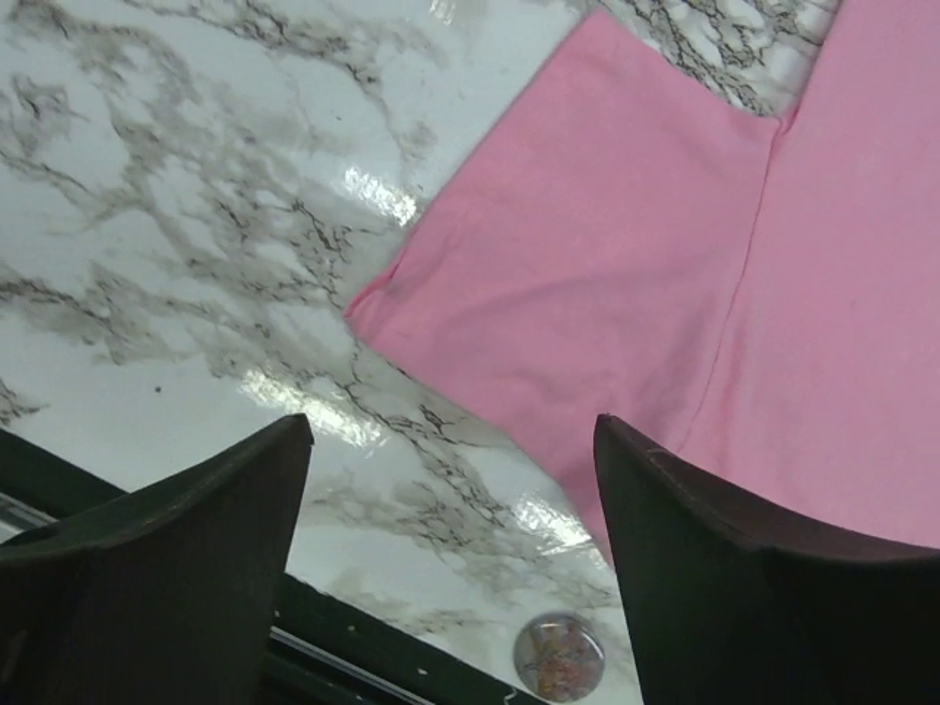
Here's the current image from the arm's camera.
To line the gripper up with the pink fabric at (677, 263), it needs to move 4.0 in right.
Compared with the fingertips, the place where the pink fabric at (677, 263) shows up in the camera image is higher.
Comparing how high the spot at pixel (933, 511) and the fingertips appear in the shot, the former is lower.
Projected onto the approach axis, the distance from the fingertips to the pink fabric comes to 5.0 in.
